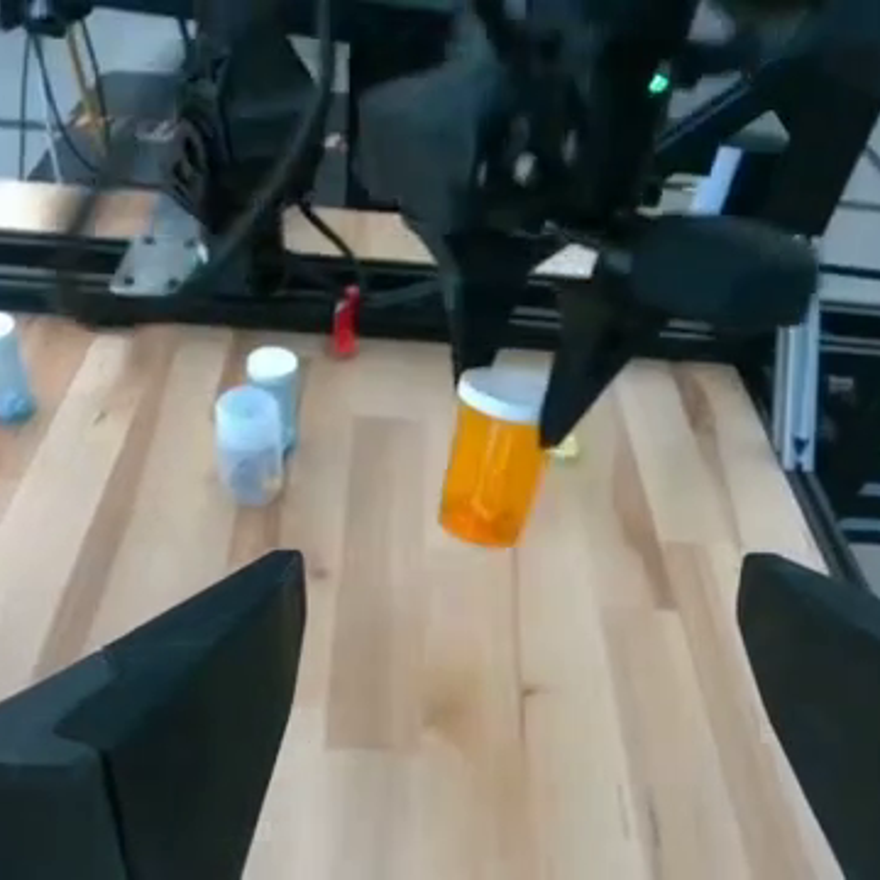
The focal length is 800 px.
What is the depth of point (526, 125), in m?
0.248
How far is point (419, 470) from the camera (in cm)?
46.5
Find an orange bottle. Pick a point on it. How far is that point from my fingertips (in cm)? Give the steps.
Where the fingertips would meet: at (527, 586), depth ≈ 11.0 cm
Orange bottle: at (492, 465), depth ≈ 31.2 cm
Ahead = object depth − fingertip depth = 31.2 − 11.0 = 20.2 cm
Right of the fingertips ≈ 0.5 cm
Down from the fingertips ≈ -1.2 cm
Distance = √(ahead² + right² + down²) = √(20.2² + 0.5² + (-1.2)²) = 20.2 cm
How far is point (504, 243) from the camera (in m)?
0.319
